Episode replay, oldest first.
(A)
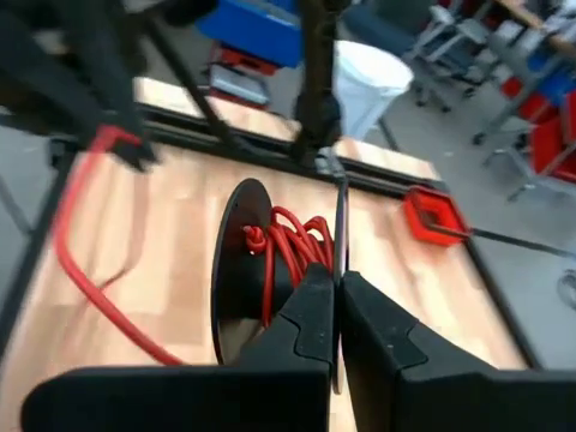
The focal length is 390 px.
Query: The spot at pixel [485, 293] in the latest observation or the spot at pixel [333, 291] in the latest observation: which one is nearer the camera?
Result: The spot at pixel [333, 291] in the latest observation.
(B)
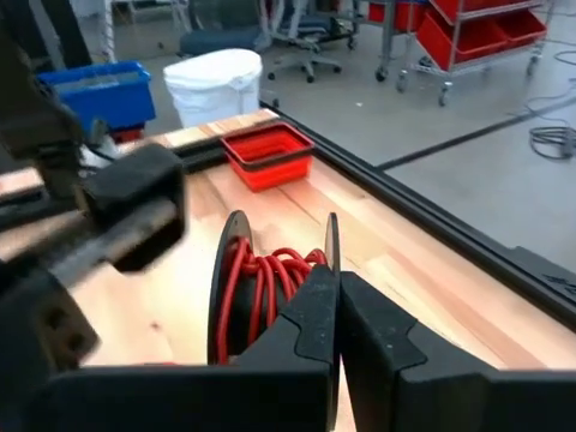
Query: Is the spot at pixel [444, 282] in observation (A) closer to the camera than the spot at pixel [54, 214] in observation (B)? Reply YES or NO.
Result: NO.
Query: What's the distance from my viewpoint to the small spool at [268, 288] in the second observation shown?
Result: About 0.117 m.
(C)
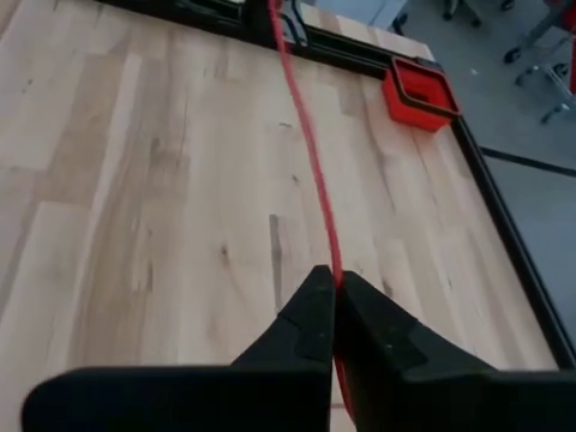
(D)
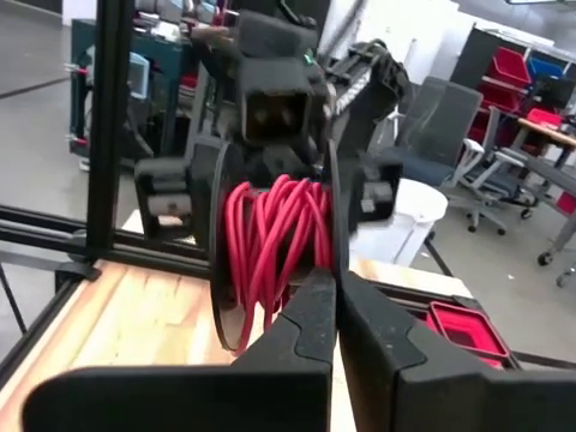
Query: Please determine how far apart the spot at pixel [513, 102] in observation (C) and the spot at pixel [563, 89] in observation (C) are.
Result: About 0.410 m.
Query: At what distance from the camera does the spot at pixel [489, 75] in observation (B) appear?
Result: About 3.336 m.
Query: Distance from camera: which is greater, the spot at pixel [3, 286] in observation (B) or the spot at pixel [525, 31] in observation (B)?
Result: The spot at pixel [525, 31] in observation (B).
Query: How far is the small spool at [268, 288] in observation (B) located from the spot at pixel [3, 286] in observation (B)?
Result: About 0.078 m.
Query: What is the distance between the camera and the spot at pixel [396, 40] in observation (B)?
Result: About 3.468 m.
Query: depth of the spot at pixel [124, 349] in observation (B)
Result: About 0.360 m.
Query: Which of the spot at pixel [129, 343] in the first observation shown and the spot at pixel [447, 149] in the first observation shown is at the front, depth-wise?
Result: The spot at pixel [129, 343] in the first observation shown.
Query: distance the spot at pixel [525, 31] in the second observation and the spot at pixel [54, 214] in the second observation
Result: About 3.618 m.
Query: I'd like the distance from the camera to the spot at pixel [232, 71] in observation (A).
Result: About 2.186 m.
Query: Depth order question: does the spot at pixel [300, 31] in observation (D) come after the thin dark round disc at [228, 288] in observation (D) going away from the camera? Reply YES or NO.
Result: YES.
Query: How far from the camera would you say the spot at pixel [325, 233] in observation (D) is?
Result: About 0.118 m.
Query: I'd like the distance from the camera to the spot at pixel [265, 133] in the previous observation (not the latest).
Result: About 0.515 m.
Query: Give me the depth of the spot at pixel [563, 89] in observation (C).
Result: About 2.718 m.
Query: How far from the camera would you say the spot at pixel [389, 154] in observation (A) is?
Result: About 0.933 m.
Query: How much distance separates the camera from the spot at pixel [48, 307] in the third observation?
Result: About 0.315 m.
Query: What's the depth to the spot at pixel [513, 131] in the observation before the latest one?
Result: About 2.451 m.
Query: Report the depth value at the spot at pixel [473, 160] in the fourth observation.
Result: About 3.067 m.
